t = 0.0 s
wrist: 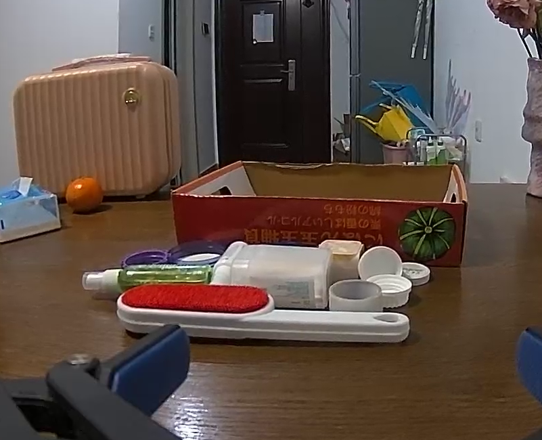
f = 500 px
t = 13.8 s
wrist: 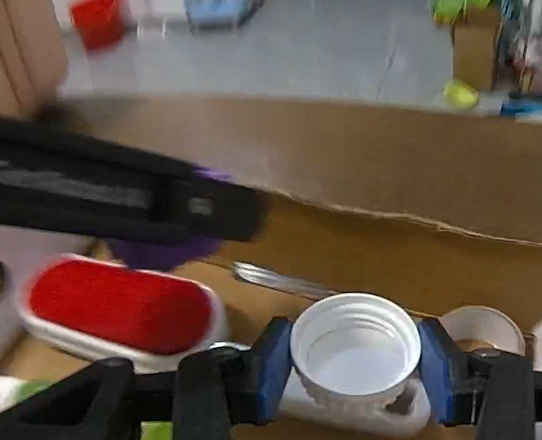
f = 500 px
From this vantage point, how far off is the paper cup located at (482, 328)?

216 mm

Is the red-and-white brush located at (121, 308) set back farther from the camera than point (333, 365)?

yes

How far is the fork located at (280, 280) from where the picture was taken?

263 mm

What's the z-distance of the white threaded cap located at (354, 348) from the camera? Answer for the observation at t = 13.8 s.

138 mm

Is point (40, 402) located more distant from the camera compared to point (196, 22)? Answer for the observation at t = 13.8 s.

no

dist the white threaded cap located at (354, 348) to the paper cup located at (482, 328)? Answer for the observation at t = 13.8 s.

109 mm

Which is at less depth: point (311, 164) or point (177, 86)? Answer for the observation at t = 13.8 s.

point (311, 164)

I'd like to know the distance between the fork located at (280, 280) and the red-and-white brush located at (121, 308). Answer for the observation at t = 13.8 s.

86 mm

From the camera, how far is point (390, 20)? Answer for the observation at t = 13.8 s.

2481 mm

